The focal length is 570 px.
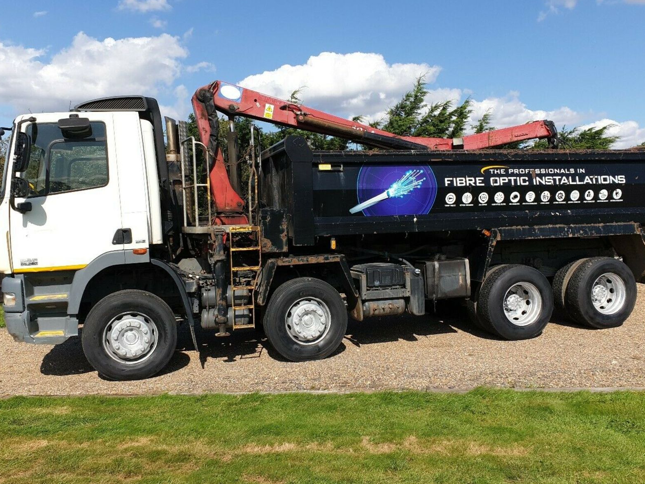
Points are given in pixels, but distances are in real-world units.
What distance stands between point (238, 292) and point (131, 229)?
1.47 m

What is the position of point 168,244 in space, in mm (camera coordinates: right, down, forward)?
(-2028, 39, 7492)

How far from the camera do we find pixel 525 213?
7990 mm

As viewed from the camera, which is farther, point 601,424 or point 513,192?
point 513,192

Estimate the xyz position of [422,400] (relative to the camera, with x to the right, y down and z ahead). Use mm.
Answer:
(935, 1485, 5280)

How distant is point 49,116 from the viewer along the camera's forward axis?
21.6 feet

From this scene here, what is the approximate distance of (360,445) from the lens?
170 inches

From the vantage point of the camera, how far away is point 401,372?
6.50 metres

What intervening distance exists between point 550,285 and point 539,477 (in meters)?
5.31

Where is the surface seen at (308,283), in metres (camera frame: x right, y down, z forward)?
(-0.18, 0.52, 7.16)

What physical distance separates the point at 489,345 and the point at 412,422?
3405 mm

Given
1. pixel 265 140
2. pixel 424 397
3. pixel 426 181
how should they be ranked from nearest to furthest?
pixel 424 397
pixel 426 181
pixel 265 140

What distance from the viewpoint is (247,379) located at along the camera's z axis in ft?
21.3

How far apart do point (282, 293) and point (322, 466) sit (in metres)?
3.28

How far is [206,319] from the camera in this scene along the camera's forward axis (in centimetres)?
701

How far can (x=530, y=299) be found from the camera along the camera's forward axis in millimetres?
8097

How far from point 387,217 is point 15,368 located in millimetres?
5209

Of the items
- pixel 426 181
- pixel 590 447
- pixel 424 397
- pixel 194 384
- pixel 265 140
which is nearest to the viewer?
pixel 590 447

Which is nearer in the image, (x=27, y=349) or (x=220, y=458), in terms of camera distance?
(x=220, y=458)

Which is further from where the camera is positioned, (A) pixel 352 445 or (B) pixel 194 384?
(B) pixel 194 384

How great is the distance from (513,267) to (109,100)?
5.74 m

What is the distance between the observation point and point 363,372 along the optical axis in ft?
21.7

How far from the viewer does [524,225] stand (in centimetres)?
803
